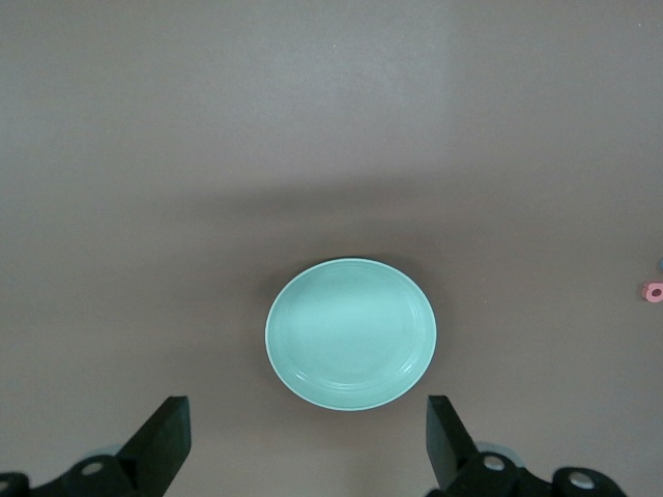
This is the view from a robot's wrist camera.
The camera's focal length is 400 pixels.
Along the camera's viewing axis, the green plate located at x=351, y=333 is 485 millimetres out.
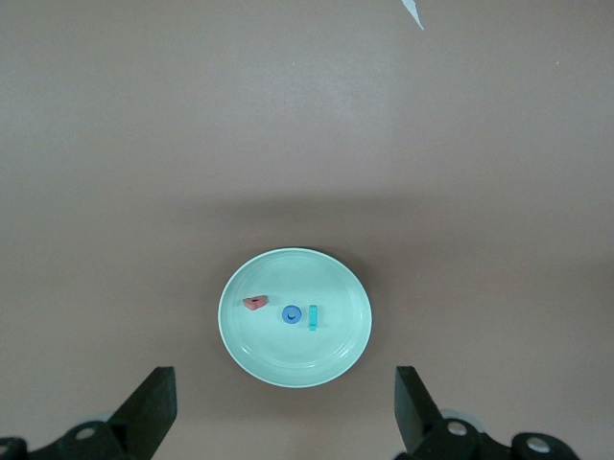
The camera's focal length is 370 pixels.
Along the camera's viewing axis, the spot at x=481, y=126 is 442 millimetres out.
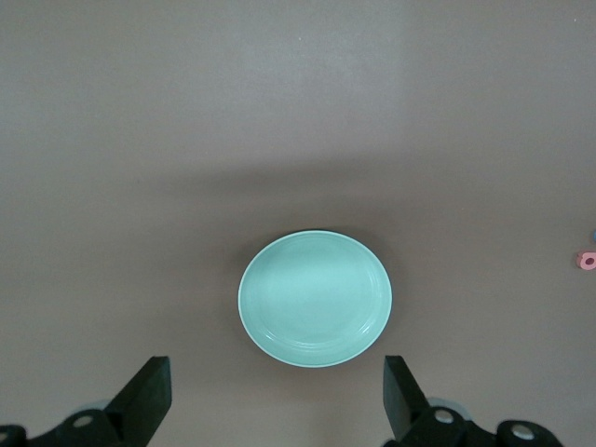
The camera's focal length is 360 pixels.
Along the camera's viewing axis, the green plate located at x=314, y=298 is 485 millimetres out.
